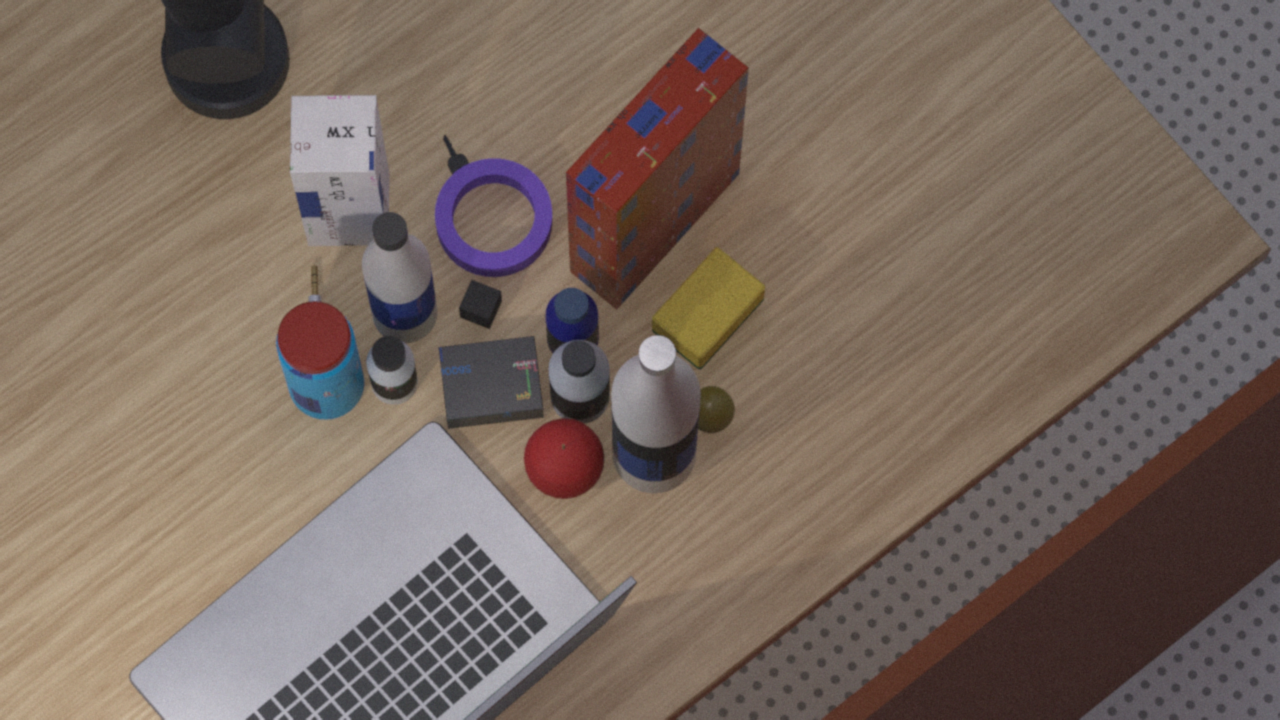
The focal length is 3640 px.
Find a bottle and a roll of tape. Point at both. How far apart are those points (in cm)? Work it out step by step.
Bottle: pixel (655, 418), depth ≈ 308.4 cm
Roll of tape: pixel (474, 180), depth ≈ 334.6 cm
Difference in the image plane ≈ 27.1 cm
Depth difference = 334.6 − 308.4 = 26.2 cm
Distance = √(difference in the image plane² + depth difference²) = √(27.1² + 26.2²) = 37.7 cm
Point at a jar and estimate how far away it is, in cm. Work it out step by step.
Pixel: (320, 360)
Edge pixels: (282, 369), (357, 351)
Apparent size = √((357 − 282)² + (369 − 351)²) = 77 px
Actual size ≈ 6.7 cm
Distance from the camera = focal length × actual size ÷ apparent size = 3640 × 6.7 ÷ 77 = 316.7 cm
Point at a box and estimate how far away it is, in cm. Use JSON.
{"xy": [338, 167], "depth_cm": 316.1}
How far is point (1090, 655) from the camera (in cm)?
337.6
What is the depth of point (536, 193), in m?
3.34
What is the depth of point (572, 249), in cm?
327.2
